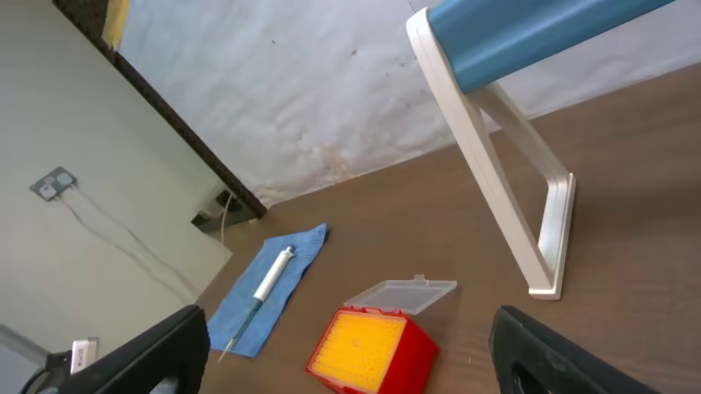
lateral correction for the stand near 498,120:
right
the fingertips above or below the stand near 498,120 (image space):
below
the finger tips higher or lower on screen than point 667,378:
higher
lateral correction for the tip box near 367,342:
right
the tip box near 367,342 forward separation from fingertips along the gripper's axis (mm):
196
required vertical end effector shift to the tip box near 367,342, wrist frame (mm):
241 down
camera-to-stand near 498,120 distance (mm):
362
